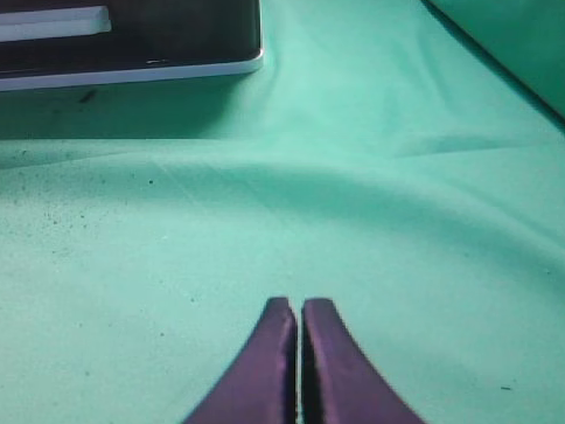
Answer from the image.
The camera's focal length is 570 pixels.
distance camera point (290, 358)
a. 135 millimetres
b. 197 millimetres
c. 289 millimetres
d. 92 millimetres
d.
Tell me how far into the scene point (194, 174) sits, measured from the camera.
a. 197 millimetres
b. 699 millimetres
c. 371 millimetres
c.
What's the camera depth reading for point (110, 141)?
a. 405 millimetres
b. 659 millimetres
a.
